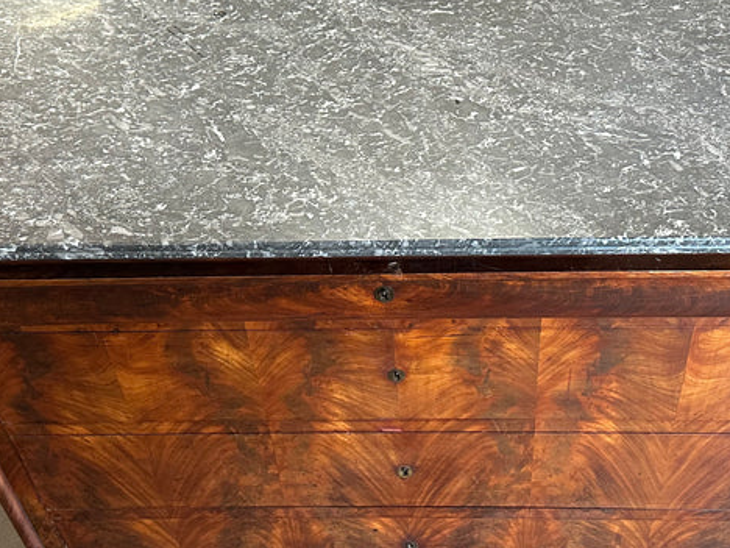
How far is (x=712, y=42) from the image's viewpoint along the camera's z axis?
4.00 ft

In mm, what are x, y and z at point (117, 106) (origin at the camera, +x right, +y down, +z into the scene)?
(-295, -200, 1199)

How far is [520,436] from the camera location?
130 centimetres

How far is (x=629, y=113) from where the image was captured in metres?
1.13

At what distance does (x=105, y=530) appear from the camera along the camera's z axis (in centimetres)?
149

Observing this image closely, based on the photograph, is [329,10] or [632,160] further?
[329,10]

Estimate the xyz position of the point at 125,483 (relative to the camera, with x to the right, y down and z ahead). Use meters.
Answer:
(-0.33, 0.29, 1.41)

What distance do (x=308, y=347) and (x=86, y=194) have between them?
31 cm

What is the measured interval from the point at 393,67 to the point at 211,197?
1.03 feet

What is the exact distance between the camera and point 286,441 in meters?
1.33

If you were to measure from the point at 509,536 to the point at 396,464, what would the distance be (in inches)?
9.1

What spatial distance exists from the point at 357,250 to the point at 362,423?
363 millimetres

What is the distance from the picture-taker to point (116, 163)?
1119 mm

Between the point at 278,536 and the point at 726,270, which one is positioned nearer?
the point at 726,270

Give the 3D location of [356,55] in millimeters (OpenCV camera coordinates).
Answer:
(-10, -277, 1257)

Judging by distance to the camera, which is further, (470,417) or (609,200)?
(470,417)

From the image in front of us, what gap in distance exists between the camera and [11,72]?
4.12ft

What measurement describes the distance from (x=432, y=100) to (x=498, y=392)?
37 centimetres

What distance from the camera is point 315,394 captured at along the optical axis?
4.14 feet

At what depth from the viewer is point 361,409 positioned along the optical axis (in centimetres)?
128

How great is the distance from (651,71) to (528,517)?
65 centimetres
